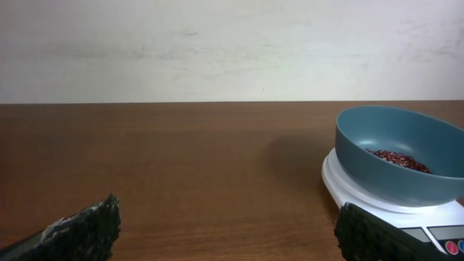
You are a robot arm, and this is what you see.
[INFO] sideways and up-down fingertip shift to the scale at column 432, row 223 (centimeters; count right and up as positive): (23.6, -14.7)
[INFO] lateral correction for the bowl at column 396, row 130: right
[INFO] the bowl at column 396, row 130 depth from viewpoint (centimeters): 36.3
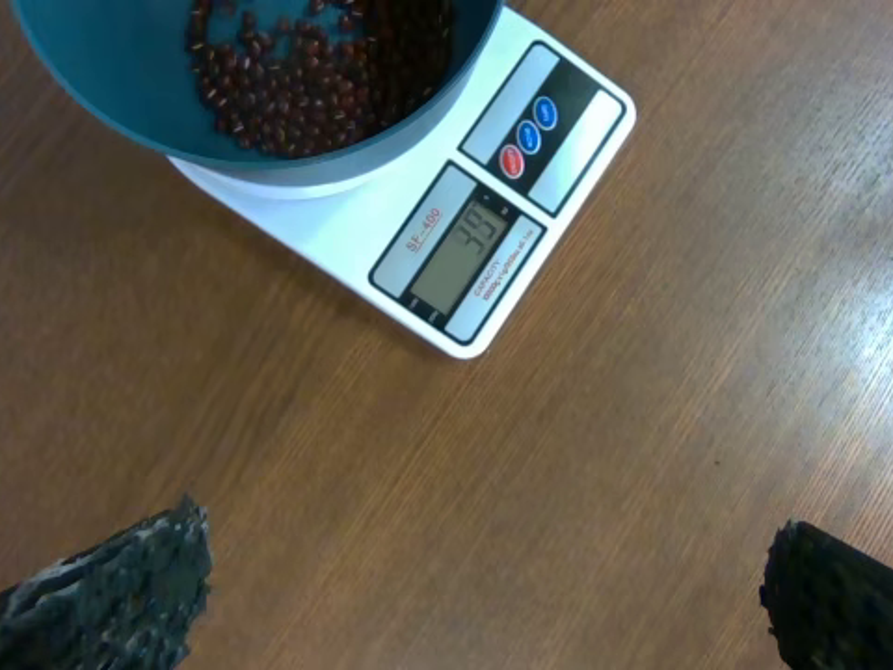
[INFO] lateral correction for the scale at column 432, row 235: left
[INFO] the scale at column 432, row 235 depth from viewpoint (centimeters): 27.6
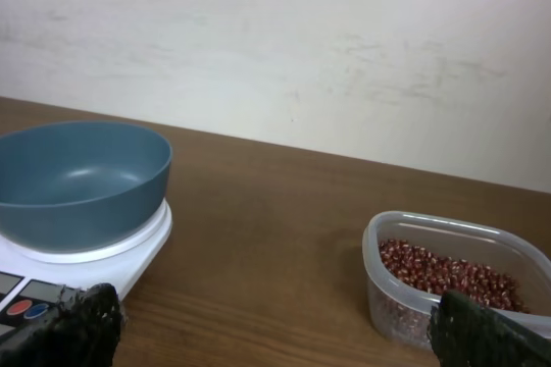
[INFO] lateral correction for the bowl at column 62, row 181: left
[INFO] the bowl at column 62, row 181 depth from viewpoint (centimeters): 35.7
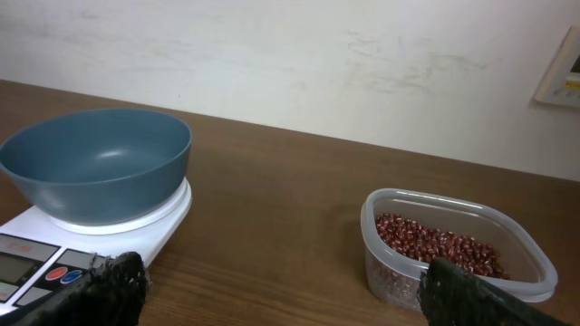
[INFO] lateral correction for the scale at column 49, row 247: left
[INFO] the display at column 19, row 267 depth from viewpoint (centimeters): 25.4
